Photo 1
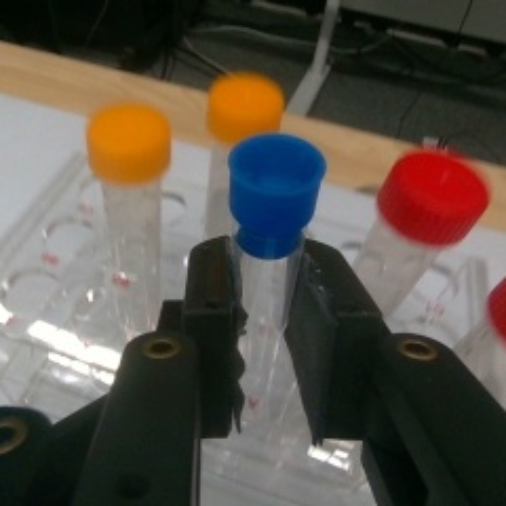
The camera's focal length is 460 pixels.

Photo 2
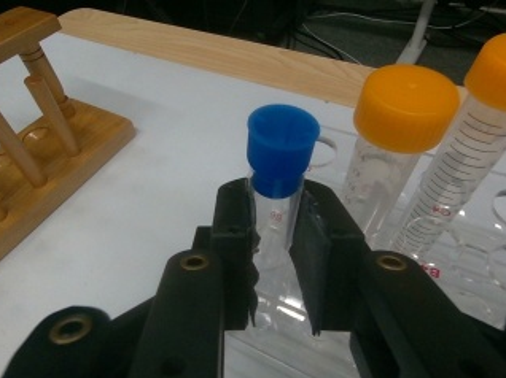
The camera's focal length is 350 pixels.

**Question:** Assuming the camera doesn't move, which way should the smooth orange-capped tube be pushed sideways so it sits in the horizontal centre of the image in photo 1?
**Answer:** right

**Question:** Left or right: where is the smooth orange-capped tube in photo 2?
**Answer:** right

